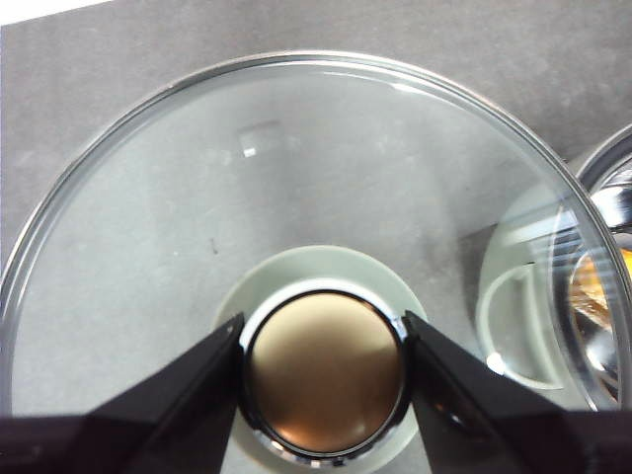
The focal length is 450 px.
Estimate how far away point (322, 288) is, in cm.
11.2
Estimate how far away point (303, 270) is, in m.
0.119
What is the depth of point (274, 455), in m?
0.112
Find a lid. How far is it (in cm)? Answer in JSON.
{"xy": [267, 155], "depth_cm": 43.6}
